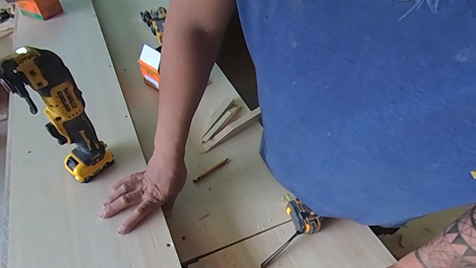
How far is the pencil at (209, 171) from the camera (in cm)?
67.3
